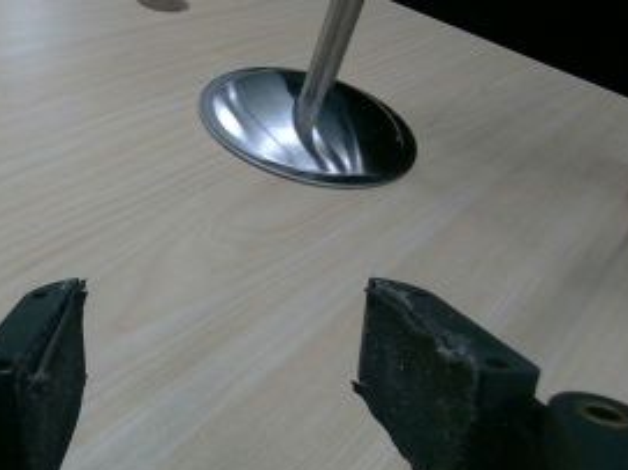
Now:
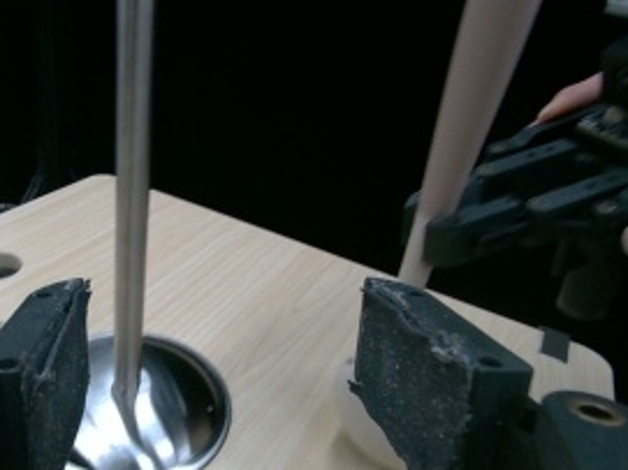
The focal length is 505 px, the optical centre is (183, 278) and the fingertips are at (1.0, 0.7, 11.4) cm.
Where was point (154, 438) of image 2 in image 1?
[329, 149]
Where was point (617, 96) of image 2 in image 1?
out of view
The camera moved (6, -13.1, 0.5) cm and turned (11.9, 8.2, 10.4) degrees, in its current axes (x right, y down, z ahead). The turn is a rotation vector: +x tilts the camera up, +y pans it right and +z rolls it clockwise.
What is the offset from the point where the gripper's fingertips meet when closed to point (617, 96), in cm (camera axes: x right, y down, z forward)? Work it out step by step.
Same point in image 1: out of view, so can't triangulate
Depth by eye ≈ 22.4 cm
Right of the camera ≈ 19.5 cm
Down from the camera ≈ -8.2 cm
Offset = (right, down, depth) − fingertips = (19.5, -8.2, 22.4) − (1.0, 0.7, 11.4) = (18.5, -8.9, 11.0) cm
Would the fingertips close on that exact spot? no
